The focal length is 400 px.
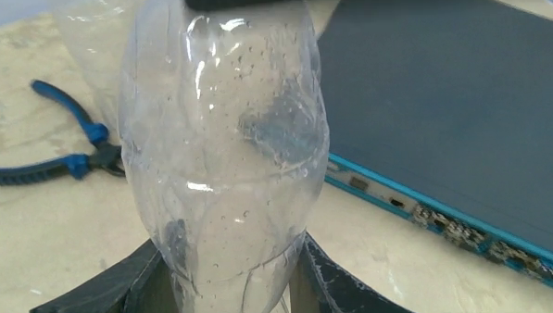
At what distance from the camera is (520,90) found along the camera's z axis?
397 millimetres

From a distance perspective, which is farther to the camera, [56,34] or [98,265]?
[56,34]

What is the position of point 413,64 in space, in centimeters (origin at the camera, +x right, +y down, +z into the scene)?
(13.6, -9.1, 40.6)

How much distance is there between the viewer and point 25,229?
1.068ft

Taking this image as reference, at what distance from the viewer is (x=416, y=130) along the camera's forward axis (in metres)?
0.362

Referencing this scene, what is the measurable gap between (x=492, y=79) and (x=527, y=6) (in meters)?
0.222

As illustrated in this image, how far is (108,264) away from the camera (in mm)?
317

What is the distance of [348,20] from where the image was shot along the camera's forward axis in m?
0.433

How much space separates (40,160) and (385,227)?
0.322 metres

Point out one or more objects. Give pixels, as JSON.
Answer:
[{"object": "crumpled clear plastic bottle", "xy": [221, 148]}]

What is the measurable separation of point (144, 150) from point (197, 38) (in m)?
0.030

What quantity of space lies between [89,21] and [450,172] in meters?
0.301

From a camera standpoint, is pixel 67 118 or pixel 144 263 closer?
pixel 144 263

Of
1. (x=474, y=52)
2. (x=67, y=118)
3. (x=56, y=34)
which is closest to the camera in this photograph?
(x=67, y=118)

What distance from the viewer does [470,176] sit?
0.340 m

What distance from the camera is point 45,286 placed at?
0.303m

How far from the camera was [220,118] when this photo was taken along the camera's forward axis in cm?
8.5

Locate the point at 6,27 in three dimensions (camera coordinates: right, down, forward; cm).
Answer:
(-31.6, -15.1, 45.2)
